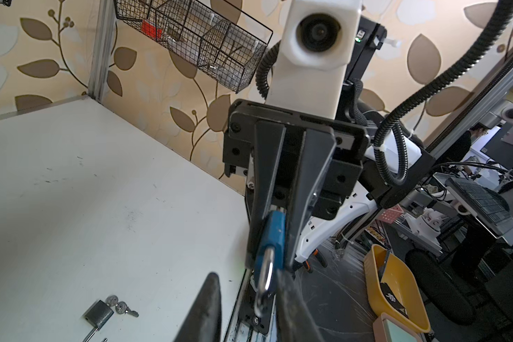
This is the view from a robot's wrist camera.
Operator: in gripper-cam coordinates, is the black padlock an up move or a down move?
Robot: down
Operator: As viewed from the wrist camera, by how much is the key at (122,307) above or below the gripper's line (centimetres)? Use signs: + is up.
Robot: -32.2
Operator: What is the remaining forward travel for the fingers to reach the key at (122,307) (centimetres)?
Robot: 19.0
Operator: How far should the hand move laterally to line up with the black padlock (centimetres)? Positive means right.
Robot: -24.5
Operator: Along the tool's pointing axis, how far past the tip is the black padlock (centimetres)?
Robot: 17.0
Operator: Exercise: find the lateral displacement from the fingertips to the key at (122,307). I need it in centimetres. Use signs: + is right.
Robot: -22.1
